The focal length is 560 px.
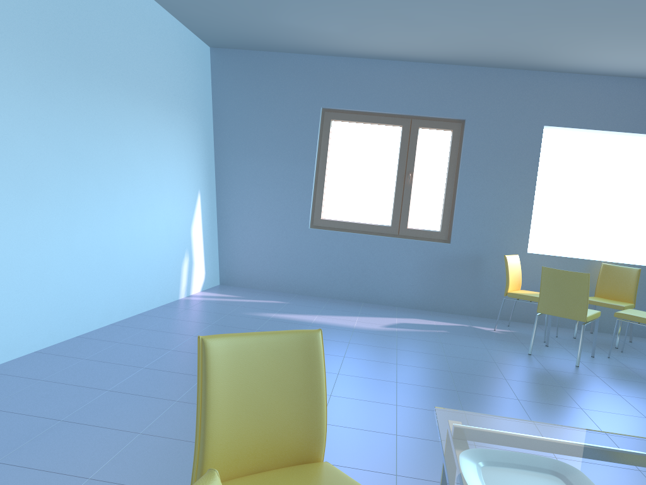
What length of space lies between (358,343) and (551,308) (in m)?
1.52

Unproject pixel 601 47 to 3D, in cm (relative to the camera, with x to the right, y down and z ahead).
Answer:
(227, -159, 457)

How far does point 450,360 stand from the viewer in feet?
13.0

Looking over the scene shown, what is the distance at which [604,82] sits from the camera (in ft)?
17.8

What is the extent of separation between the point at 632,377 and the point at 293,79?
13.4 feet

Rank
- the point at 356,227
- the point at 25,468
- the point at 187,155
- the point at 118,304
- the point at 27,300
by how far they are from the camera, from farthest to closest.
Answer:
the point at 356,227 > the point at 187,155 > the point at 118,304 > the point at 27,300 > the point at 25,468

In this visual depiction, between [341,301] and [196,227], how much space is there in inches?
65.3

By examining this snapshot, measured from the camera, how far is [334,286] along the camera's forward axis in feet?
19.4

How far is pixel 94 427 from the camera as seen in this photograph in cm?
233

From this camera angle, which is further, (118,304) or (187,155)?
(187,155)

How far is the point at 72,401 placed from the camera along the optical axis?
256 cm

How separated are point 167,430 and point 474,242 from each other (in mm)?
4056

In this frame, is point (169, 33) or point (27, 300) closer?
point (27, 300)

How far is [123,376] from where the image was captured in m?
2.97

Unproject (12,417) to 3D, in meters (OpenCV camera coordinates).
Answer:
(-1.30, 0.73, 2.35)

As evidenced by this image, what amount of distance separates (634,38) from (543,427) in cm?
408

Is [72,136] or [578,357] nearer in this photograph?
[72,136]

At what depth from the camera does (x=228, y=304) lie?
5097 mm

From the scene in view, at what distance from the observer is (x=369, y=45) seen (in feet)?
17.1

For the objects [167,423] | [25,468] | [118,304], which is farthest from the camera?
[118,304]

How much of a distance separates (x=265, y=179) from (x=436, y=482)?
13.8ft

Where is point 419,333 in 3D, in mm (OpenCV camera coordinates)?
(817, 764, 4721)

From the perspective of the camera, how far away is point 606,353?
4665 millimetres
